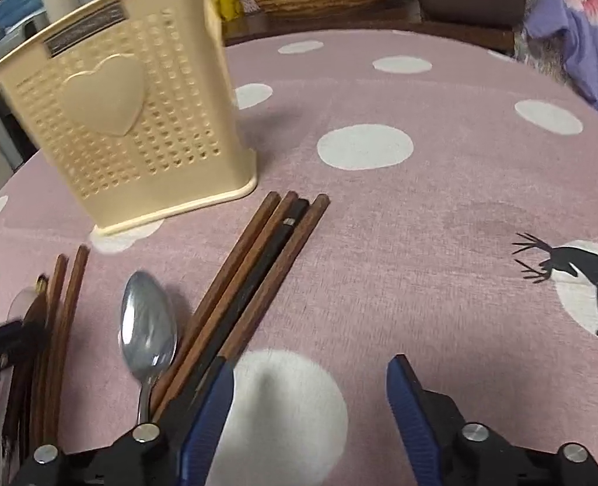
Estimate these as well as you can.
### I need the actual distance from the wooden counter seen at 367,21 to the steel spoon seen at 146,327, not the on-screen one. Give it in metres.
0.662 metres

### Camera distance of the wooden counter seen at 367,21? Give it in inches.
22.9 inches

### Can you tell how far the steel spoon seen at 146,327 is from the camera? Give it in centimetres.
15.3 centimetres

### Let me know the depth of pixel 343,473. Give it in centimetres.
11.1 centimetres

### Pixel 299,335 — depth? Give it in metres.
0.157 metres

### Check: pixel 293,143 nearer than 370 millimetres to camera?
yes

